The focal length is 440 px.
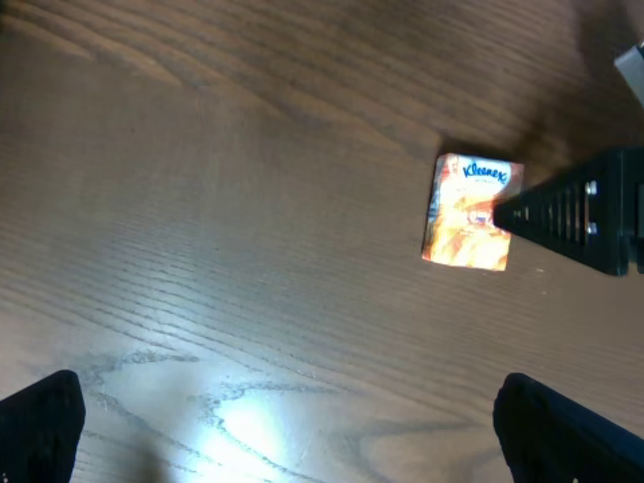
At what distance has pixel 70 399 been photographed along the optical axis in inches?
3.58

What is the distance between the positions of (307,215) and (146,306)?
0.434 ft

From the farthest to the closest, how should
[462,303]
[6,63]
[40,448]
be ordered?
[462,303] → [6,63] → [40,448]

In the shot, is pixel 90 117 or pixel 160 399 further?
pixel 160 399

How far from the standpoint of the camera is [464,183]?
11.85 inches

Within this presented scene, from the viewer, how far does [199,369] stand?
1.029ft

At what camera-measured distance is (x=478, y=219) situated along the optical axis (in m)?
0.31

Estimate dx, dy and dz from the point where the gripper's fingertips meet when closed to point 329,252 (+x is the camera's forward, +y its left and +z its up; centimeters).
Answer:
(22.5, -1.4, 2.6)

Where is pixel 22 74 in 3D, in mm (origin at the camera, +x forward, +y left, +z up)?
(270, 198, 110)

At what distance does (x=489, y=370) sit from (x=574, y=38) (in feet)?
0.84

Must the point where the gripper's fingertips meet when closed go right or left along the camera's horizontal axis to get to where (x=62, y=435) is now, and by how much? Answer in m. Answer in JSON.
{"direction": "left", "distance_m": 0.046}

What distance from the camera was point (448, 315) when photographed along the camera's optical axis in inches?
13.43

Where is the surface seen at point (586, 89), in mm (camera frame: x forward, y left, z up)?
(337, -195, 113)

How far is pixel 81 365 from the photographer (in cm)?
29.8

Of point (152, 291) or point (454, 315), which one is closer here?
point (152, 291)

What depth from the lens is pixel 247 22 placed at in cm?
29.0

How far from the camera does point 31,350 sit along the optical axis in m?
0.29

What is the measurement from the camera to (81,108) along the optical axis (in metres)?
0.28

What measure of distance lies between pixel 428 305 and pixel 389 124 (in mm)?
138

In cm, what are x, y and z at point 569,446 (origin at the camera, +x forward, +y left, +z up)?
(7.6, -4.1, -3.4)

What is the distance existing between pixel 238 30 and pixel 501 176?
0.20 metres

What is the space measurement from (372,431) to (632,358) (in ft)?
0.73

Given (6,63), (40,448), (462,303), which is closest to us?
(40,448)

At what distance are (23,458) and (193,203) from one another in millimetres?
237

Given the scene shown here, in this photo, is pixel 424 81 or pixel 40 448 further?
pixel 424 81

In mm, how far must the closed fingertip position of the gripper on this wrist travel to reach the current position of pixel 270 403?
249

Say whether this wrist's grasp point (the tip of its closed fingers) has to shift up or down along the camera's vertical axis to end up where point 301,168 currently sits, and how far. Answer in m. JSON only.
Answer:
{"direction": "up", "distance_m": 0.086}
